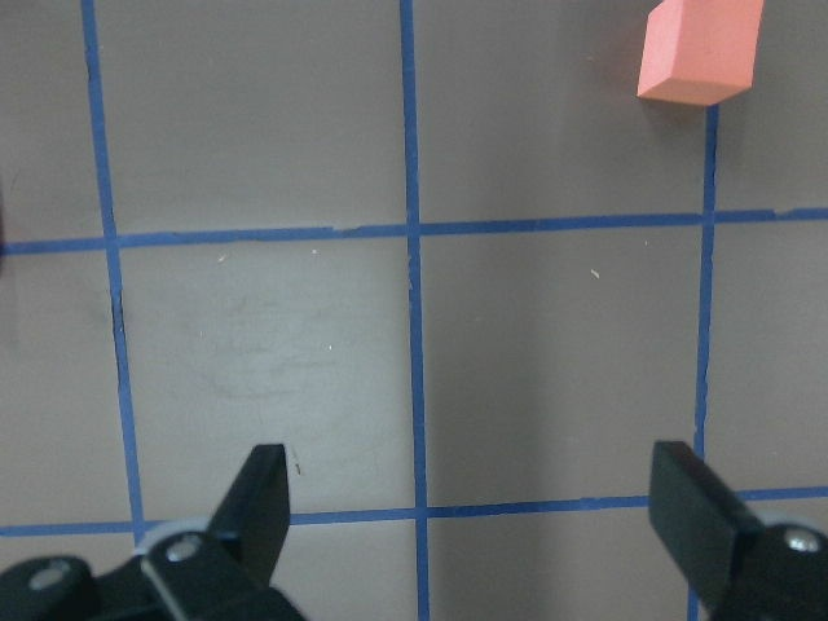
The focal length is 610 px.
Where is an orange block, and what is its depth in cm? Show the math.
Location: (700, 45)
Opposite edges: (646, 41), (754, 55)
Span in pixels = √((754 - 646)² + (55 - 41)²) = 109 px
Physical span ≈ 7.7 cm
Depth = focal length × physical span / span in pixels = 610 × 7.7 / 109 = 43.1 cm
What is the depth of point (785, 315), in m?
0.504
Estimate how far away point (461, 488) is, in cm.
51.6
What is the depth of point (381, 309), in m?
0.492
